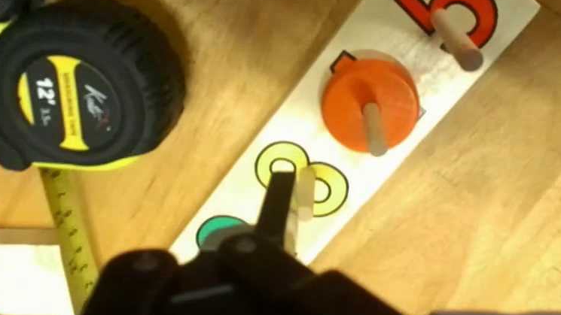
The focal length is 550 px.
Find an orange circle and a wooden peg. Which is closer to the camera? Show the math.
Orange circle: at (369, 80), depth ≈ 20.9 cm
Wooden peg: at (456, 40), depth ≈ 17.7 cm
Comparison: 17.7 < 20.9
Closer: wooden peg
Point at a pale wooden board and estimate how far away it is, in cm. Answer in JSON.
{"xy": [1, 264], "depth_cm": 25.8}
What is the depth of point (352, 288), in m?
0.09
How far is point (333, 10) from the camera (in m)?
0.22
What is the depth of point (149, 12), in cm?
21.7
